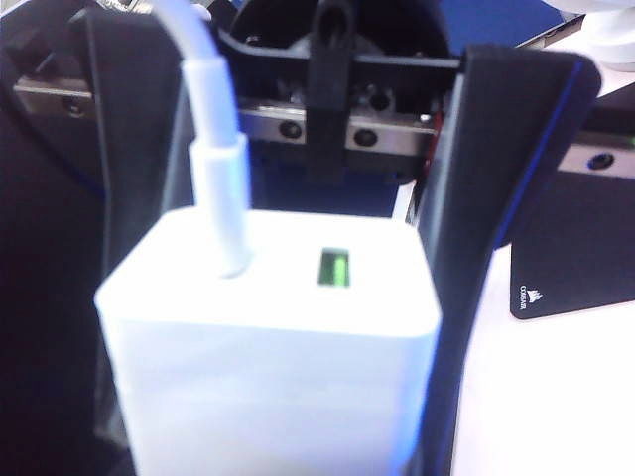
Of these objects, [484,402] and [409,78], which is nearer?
[409,78]

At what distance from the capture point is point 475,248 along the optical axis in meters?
0.079

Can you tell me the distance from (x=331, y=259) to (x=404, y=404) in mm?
22

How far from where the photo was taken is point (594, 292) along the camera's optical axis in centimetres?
42.6

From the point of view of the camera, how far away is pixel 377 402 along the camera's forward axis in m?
0.061

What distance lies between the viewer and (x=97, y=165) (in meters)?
0.355

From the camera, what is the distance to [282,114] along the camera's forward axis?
0.119 metres

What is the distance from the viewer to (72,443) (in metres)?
0.295

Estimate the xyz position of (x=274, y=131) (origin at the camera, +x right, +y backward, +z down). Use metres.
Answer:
(-0.014, -0.122, -0.029)

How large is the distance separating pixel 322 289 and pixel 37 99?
115 millimetres

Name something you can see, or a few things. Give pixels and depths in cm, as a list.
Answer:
- white charger (268,337): 5.7 cm

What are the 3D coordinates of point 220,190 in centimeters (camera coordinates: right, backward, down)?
(-1.5, -6.2, -0.7)

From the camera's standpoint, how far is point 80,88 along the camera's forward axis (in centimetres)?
12.7

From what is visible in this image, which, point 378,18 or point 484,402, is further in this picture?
point 484,402

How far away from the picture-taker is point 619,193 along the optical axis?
47.8 cm

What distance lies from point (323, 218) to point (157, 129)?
0.039m

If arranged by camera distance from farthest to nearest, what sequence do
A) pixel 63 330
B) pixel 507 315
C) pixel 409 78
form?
pixel 507 315 → pixel 63 330 → pixel 409 78

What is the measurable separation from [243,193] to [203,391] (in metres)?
0.028
